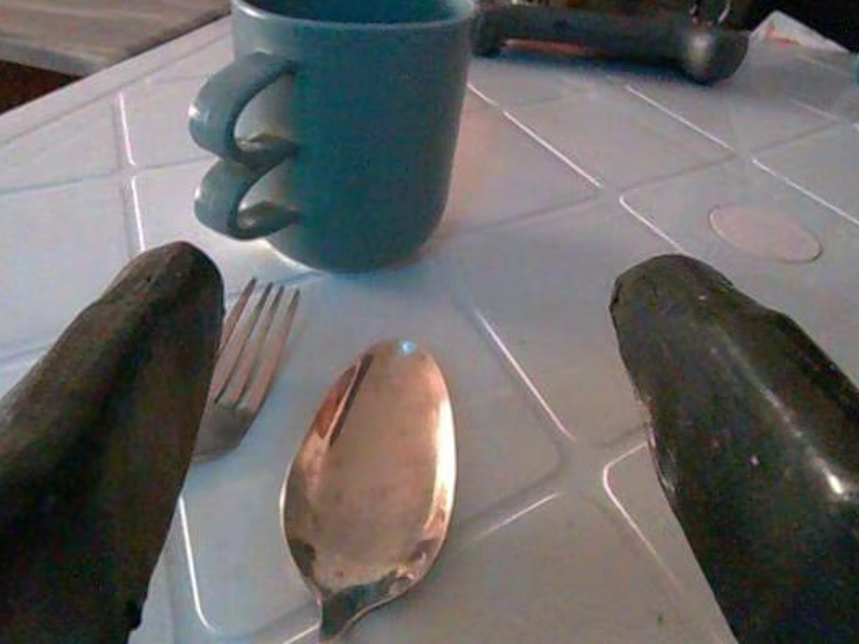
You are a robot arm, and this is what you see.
How far away does the spoon sit from the point where this was shot? A rough figure will do. 6 in
